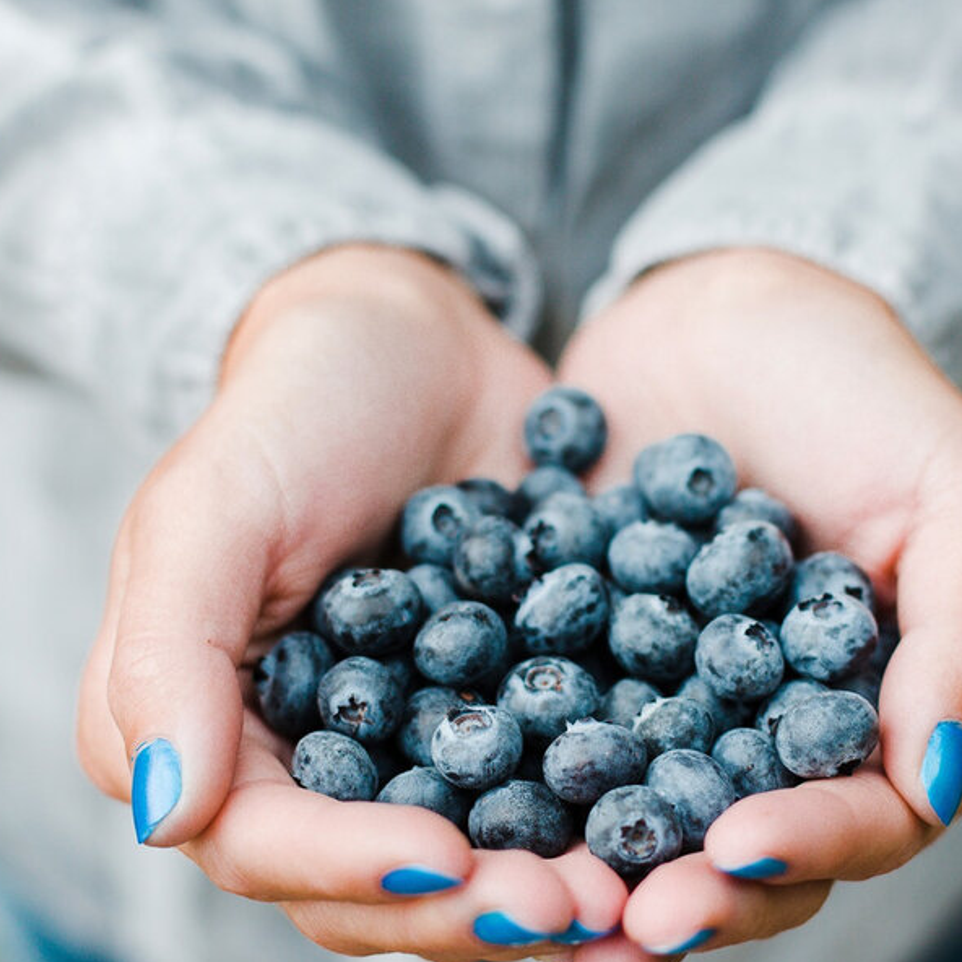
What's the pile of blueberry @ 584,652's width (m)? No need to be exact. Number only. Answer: 0.10
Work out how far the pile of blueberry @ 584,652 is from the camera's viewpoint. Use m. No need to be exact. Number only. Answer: 0.38
